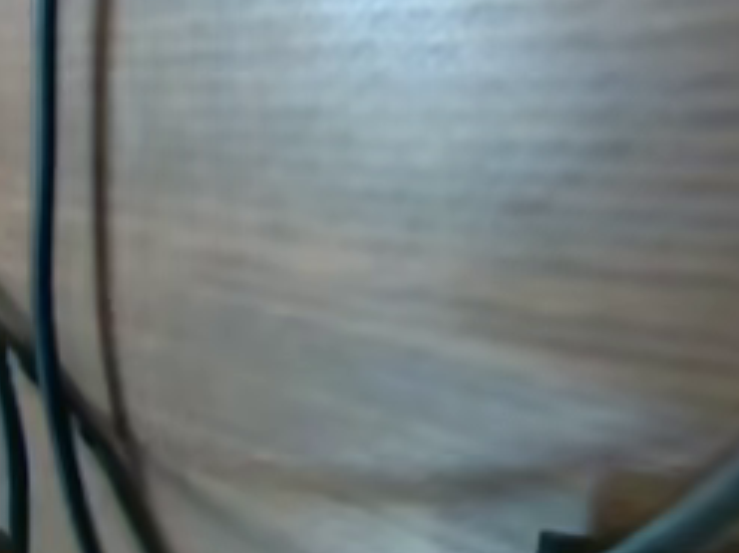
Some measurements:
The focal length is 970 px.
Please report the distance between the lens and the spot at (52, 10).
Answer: 136 mm
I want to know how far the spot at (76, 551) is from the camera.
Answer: 162 mm
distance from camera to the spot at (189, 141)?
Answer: 124 mm
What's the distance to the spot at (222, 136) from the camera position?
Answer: 120 mm
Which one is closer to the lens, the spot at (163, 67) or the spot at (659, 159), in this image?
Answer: The spot at (659, 159)
